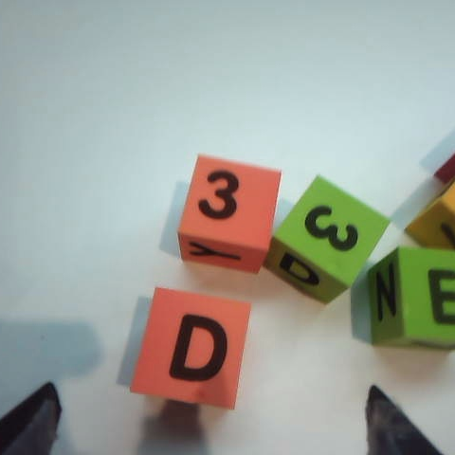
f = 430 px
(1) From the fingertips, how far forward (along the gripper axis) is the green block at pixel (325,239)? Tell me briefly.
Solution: About 5.6 inches along the axis.
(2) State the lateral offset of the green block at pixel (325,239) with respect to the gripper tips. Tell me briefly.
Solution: Roughly 1.9 inches to the right.
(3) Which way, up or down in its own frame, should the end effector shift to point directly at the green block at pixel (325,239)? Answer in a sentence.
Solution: Go down.
